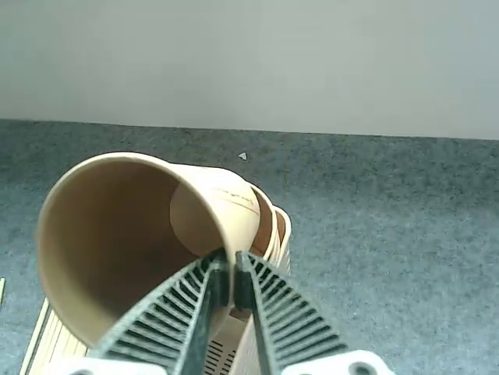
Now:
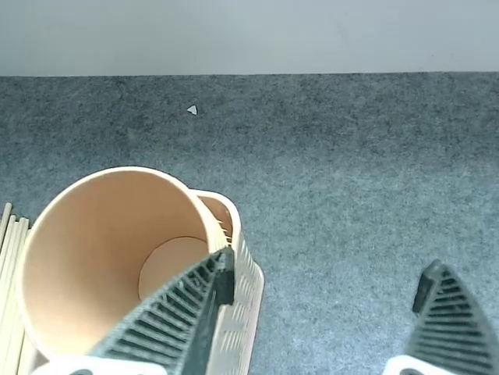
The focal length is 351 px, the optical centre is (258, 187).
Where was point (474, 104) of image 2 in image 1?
[474, 164]
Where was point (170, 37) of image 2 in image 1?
[232, 101]
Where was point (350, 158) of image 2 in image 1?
[369, 200]
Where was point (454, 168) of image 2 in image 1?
[458, 213]
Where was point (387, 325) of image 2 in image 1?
[398, 336]
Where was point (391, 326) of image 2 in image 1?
[401, 338]
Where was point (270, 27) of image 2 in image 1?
[309, 97]
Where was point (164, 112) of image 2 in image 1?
[220, 156]
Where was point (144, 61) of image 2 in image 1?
[209, 117]
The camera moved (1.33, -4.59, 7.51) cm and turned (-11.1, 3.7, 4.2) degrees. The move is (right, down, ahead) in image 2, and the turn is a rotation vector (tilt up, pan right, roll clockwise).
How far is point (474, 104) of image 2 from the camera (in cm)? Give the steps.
Same point in image 1: (474, 164)
Lens distortion: small
Corrected for the turn = (474, 164) rotated by (11.1, -3.7, -4.2) degrees = (446, 81)
Disparity in x = 446 - 474 = -28 px
Pixels from centre = 446 - 258 = 188 px
Depth = (focal length × move right - pixels from centre × move ahead) / disparity = (351 × 1.33 - 188 × 7.51) / (-28) = (466.83 - 1411.88) / (-28) = -945.05 / (-28) = 33.8 cm
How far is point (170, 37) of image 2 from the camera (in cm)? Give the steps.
Same point in image 1: (232, 101)
Lens distortion: small
Corrected for the turn = (232, 101) rotated by (11.1, -3.7, -4.2) degrees = (197, 27)
Disparity in x = 197 - 170 = 27 px
Pixels from centre = 197 - 258 = -61 px
Depth = (focal length × move right - pixels from centre × move ahead) / disparity = (351 × 1.33 - (-61) × 7.51) / 27 = (466.83 - (-458.11)) / 27 = 924.94 / 27 = 34.3 cm
